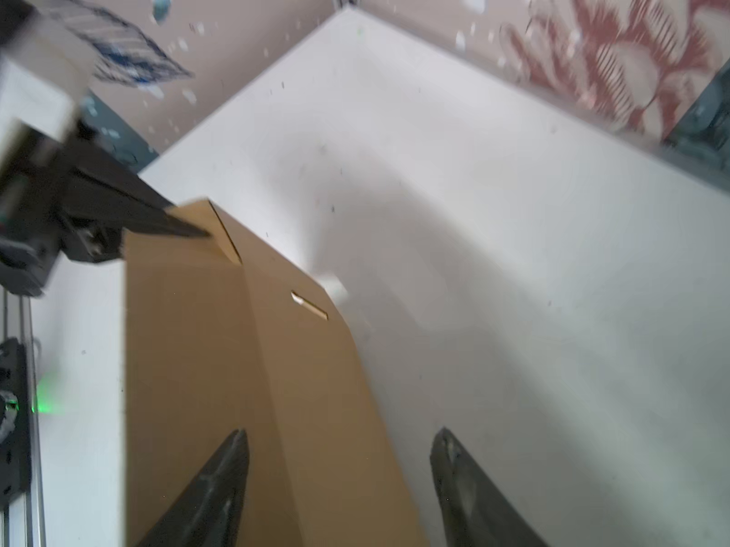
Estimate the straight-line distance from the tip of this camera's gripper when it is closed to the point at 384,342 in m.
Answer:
0.21

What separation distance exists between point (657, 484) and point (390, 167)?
0.34 metres

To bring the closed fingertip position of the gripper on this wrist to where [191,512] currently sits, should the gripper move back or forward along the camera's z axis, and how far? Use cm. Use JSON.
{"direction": "back", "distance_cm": 3.4}

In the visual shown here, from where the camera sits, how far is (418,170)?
37.3 centimetres

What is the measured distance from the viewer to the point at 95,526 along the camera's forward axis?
0.958ft

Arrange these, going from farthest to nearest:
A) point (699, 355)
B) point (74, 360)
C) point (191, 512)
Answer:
point (74, 360), point (699, 355), point (191, 512)

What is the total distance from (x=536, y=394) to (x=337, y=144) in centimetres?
35.0

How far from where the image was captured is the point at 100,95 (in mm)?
455

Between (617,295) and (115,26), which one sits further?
(115,26)

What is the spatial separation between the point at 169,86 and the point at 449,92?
0.47 meters

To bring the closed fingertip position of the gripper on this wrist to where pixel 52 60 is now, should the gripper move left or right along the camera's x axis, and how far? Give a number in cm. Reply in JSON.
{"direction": "left", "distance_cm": 10.7}

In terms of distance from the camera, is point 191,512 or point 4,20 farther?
point 4,20

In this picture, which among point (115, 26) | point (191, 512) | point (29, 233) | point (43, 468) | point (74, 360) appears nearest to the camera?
point (191, 512)

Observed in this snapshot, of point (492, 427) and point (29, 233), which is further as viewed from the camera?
point (492, 427)

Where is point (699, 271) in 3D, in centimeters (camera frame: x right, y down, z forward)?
(27.0, -0.2, 27.3)

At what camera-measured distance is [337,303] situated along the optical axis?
330 millimetres

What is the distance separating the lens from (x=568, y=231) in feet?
1.01

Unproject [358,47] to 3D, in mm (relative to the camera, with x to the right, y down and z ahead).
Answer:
(-11, -339, 491)

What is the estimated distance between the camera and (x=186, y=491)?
0.07 meters

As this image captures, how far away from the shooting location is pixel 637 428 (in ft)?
0.80

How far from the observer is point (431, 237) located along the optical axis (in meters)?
0.34

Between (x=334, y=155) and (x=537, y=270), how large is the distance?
0.27 m

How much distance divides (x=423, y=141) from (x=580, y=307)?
238 mm

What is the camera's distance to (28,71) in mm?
97

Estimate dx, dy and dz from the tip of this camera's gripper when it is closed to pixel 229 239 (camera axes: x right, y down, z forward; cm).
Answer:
(-7.7, -6.9, 8.8)

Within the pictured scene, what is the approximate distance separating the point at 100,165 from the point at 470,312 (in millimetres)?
300

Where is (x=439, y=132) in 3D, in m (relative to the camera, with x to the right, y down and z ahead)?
(0.091, -0.164, 0.389)
